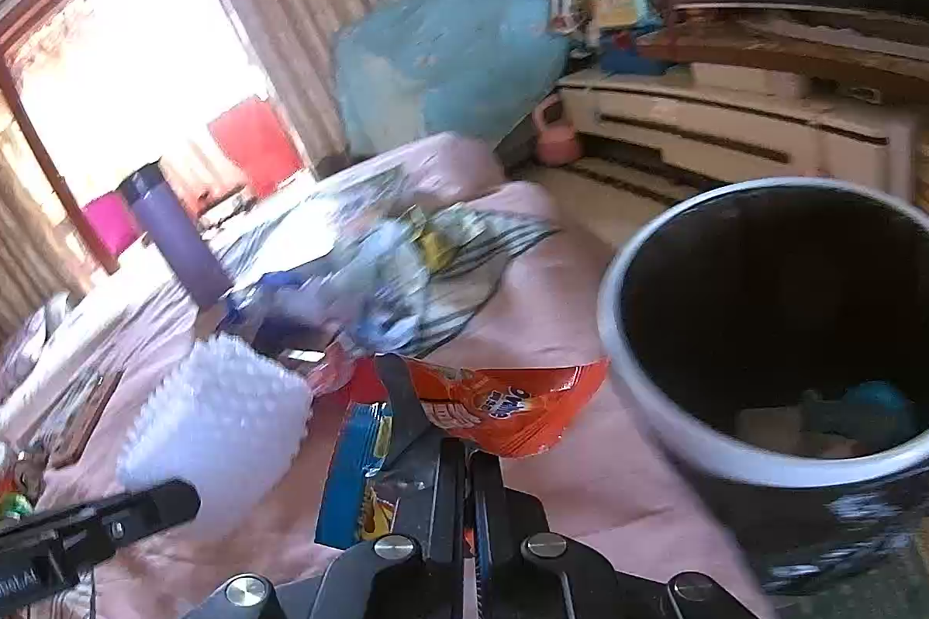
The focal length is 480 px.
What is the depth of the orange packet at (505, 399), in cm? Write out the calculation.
True size ≈ 2.6 cm
Edges: (505, 368), (505, 457)
Apparent size = 457 − 368 = 89 px
Distance from the camera = focal length × true size ÷ apparent size = 480 × 2.6 ÷ 89 = 14.0 cm
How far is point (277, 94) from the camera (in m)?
2.053
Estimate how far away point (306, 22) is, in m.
1.927
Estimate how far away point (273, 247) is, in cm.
50.3
